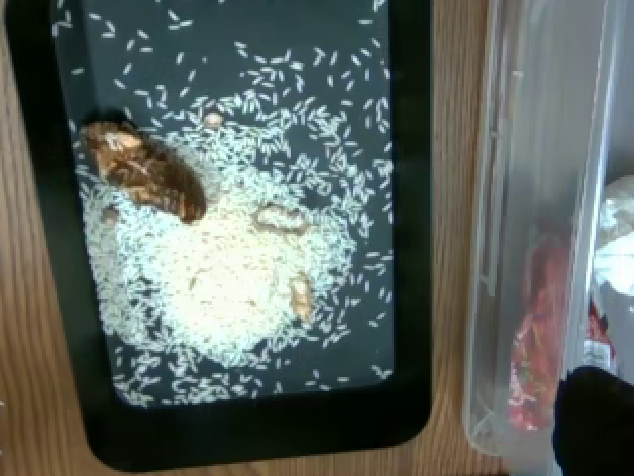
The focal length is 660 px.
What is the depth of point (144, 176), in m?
0.334
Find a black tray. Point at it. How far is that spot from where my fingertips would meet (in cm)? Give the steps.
Where the fingertips would meet: at (241, 392), depth ≈ 9.5 cm
Black tray: at (372, 412), depth ≈ 39.5 cm
Ahead = object depth - fingertip depth = 39.5 - 9.5 = 30.0 cm
Right of the fingertips ≈ 7.6 cm
Down from the fingertips ≈ 11.8 cm
Straight-line distance = sqrt(ahead^2 + right^2 + down^2) = sqrt(30.0^2 + 7.6^2 + 11.8^2) = 33.1 cm
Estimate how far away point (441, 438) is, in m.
0.407
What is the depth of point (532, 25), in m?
0.325
